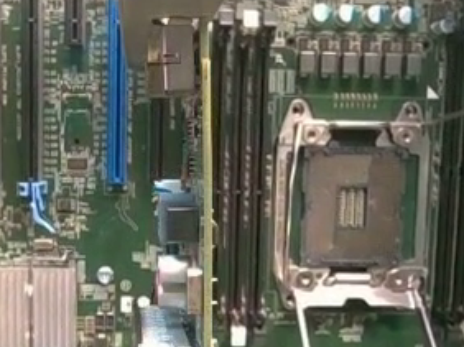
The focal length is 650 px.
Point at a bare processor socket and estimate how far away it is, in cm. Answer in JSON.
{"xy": [351, 201], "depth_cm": 31.8}
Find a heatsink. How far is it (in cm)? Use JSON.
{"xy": [27, 306], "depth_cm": 31.7}
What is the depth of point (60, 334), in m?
0.32
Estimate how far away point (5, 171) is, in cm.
31.5
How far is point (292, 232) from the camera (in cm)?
31.9
